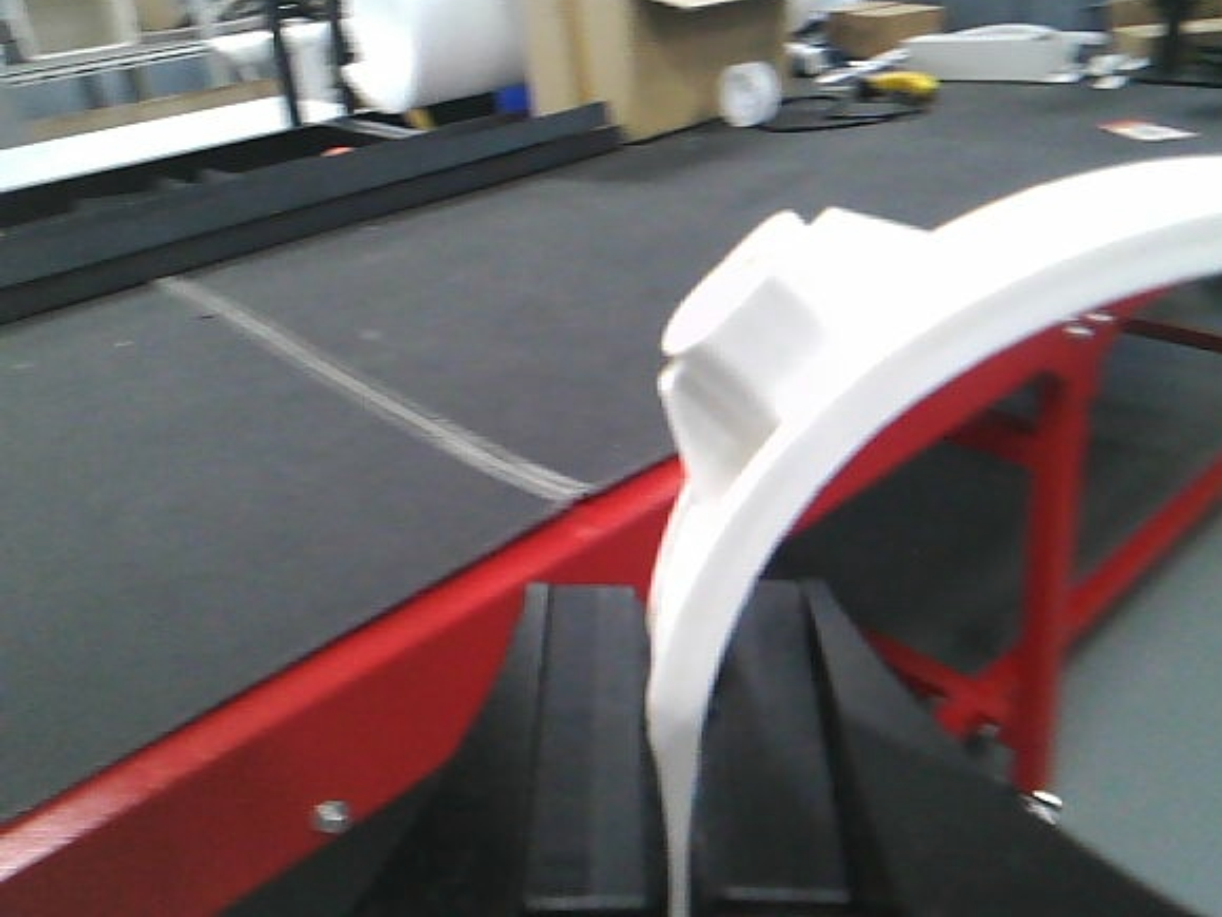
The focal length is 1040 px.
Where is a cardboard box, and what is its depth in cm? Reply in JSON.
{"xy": [873, 26], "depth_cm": 218.5}
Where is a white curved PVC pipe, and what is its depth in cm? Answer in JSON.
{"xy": [831, 321], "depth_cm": 10.0}
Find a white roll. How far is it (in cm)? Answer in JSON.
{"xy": [437, 36], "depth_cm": 187.9}
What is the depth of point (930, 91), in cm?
176.8
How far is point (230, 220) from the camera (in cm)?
135.2
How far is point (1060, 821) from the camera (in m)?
1.29
